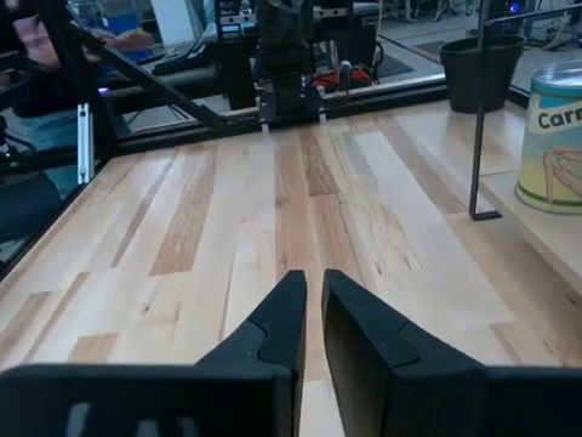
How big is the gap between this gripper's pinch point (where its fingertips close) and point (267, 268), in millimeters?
276

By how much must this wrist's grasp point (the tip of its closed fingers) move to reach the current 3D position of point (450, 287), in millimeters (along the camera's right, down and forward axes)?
(123, 36, 216)

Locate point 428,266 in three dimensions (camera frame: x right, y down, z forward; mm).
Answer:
(121, 43, 351)

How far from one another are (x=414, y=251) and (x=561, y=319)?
0.409ft

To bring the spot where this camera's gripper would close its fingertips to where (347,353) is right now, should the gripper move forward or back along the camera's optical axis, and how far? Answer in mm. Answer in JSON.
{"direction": "back", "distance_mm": 26}

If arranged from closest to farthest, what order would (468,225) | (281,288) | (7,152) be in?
(281,288) → (468,225) → (7,152)

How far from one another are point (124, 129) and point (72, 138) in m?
0.105

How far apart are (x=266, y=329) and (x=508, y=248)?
348mm

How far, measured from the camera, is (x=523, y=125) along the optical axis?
576 mm

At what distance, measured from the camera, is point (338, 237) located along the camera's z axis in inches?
16.15

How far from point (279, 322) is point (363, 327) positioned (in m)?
0.015

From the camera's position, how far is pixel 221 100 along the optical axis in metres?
0.983

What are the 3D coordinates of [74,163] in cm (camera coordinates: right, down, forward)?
(-42.7, -10.8, 75.6)

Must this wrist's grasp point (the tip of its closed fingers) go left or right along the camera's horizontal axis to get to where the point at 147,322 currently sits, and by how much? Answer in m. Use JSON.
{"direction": "left", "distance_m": 0.135}

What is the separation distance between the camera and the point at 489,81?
0.607 m

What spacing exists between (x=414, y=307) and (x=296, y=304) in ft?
0.832

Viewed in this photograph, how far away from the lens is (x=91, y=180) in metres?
0.670

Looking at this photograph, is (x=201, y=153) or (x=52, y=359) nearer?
(x=52, y=359)

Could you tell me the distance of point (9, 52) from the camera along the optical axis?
71.1 cm

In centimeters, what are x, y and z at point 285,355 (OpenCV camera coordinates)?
(-0.1, 2.2, 6.3)

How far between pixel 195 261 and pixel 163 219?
12.3cm

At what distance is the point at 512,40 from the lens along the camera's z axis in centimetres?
61.7

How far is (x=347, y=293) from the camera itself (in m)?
0.089

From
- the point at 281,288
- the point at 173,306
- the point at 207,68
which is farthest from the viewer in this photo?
the point at 207,68

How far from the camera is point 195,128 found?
76.7 cm

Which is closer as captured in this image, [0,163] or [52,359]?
[52,359]

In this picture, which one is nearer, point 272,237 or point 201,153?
point 272,237
